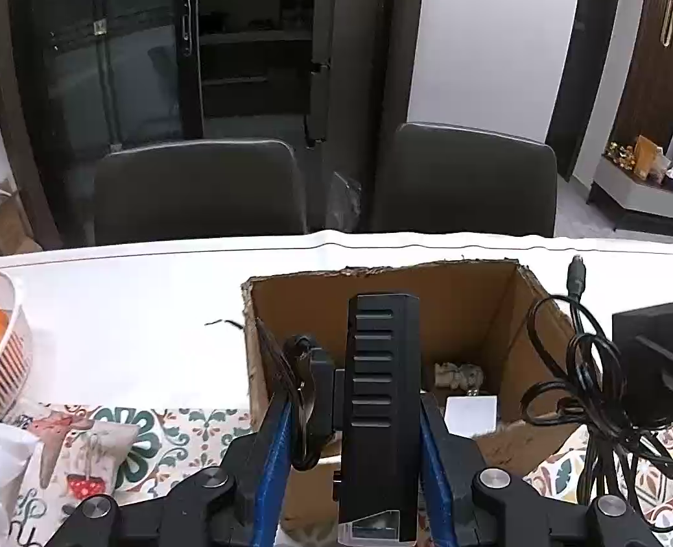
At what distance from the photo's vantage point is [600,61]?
2.116 meters

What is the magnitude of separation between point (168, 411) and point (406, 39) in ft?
4.095

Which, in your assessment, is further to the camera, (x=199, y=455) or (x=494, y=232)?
(x=494, y=232)

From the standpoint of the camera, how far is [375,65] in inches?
53.50

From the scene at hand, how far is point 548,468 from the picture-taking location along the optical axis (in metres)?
0.319

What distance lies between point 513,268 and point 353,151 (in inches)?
54.93

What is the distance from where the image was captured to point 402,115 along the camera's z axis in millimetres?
1308

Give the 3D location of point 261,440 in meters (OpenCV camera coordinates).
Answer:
(-0.019, 0.042, 0.094)

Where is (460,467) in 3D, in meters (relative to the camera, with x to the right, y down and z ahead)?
(0.028, 0.044, 0.080)

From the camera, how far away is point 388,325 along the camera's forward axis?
109mm

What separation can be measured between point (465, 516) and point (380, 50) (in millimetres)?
1513

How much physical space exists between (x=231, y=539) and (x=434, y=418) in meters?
0.061

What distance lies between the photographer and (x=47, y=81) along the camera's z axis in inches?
43.68

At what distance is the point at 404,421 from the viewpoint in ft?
0.327

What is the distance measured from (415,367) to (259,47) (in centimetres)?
324.7

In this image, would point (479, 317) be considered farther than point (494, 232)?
No

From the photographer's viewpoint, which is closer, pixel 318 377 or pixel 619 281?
pixel 318 377

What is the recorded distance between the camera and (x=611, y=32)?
1.902 meters

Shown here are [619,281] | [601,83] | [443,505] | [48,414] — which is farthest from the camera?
[601,83]

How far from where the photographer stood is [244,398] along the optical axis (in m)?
0.380

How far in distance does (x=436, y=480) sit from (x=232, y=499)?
4.5 cm

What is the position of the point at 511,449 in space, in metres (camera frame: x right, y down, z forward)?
(0.114, 0.113, 0.224)

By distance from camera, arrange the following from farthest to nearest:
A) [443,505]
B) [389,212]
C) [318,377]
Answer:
1. [389,212]
2. [318,377]
3. [443,505]
